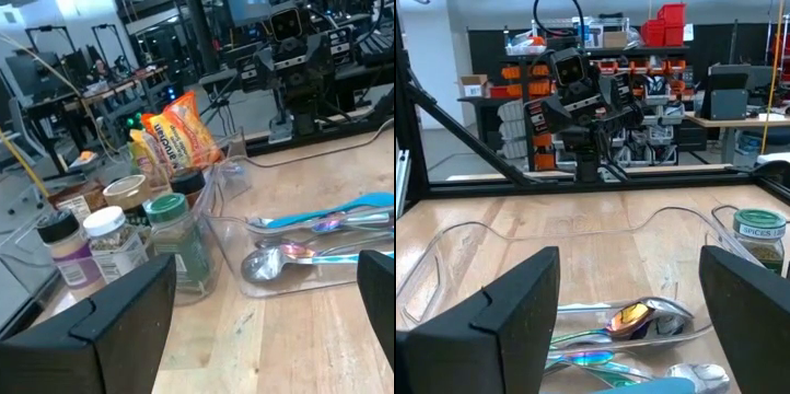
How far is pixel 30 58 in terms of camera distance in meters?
4.194

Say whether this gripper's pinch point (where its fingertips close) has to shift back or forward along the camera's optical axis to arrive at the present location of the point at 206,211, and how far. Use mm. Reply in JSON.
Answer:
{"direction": "forward", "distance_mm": 265}

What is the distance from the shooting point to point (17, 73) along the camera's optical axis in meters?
4.044

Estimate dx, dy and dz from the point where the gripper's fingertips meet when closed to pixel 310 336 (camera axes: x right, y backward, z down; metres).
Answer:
(0.078, -0.190, 0.101)

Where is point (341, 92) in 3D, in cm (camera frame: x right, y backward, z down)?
(41.5, -98.5, -30.1)

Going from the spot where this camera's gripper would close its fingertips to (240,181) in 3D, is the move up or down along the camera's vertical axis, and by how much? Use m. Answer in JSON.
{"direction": "up", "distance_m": 0.049}

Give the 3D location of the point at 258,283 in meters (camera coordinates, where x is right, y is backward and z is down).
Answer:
(0.068, -0.382, 0.095)

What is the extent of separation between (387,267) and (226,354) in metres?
0.259

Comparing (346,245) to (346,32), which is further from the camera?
(346,32)

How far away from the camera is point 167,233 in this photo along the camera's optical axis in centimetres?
37.4

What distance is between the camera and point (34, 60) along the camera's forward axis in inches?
165.92

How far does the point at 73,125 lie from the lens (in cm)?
453.9

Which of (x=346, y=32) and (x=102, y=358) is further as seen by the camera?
(x=346, y=32)

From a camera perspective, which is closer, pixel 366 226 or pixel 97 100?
pixel 366 226

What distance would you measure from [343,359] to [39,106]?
4.442 m

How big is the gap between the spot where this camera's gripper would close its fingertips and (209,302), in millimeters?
293

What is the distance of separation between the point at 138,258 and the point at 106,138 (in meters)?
4.619

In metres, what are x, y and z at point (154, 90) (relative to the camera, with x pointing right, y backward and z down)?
(-0.565, -4.938, -1.460)

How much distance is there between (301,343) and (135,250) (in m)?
0.206

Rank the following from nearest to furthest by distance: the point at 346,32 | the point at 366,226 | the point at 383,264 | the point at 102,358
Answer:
the point at 102,358, the point at 383,264, the point at 366,226, the point at 346,32

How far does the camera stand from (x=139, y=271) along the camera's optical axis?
9.1cm

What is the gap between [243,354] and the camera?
0.307 meters

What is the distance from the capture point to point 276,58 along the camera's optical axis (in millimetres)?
550

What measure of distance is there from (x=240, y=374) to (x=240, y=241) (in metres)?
0.180

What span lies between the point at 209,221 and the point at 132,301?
284 millimetres

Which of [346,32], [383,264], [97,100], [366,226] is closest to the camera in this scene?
[383,264]

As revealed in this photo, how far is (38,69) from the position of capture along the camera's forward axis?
166.91 inches
